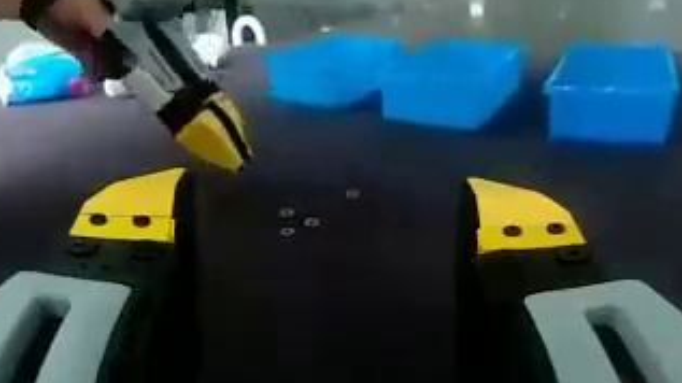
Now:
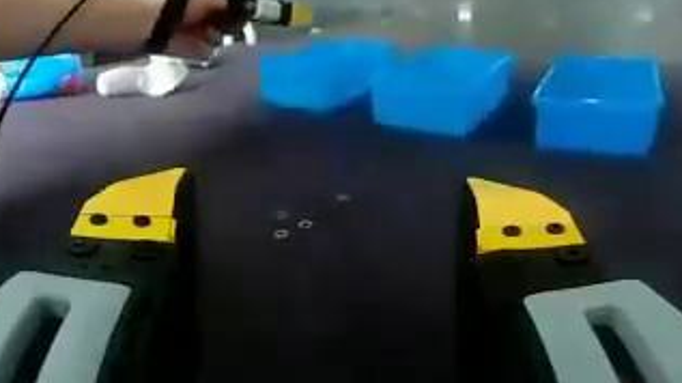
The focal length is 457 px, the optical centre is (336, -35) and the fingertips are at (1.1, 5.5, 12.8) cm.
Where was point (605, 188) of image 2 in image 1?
[620, 178]
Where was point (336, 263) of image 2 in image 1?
[341, 261]
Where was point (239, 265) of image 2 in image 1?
[242, 264]
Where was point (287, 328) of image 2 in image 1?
[289, 328]
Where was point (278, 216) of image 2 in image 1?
[285, 213]
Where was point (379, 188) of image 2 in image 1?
[388, 184]
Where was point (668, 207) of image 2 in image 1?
out of view
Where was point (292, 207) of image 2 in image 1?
[299, 204]
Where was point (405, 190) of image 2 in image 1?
[414, 185]
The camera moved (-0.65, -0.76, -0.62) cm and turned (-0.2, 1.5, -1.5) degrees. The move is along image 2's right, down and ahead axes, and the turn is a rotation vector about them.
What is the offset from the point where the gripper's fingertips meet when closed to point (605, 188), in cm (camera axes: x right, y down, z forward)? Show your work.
Match in image 1: (620, 178)
Lens distortion: too large to triangulate
Estimated depth ≈ 27.0 cm
Right of the camera ≈ 20.3 cm
Down from the camera ≈ 16.8 cm
Offset = (right, down, depth) - fingertips = (20.3, 16.8, 27.0) - (1.1, 5.5, 12.8) = (19.2, 11.3, 14.2) cm
Between the fingers? no
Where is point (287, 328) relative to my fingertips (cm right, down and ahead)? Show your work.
Match in image 1: (289, 328)
Lens distortion: too large to triangulate
Estimated depth ≈ 17.2 cm
Right of the camera ≈ -2.4 cm
Down from the camera ≈ 17.9 cm
Offset = (right, down, depth) - fingertips = (-2.4, 17.9, 17.2) - (1.1, 5.5, 12.8) = (-3.5, 12.4, 4.4) cm
Between the fingers? no
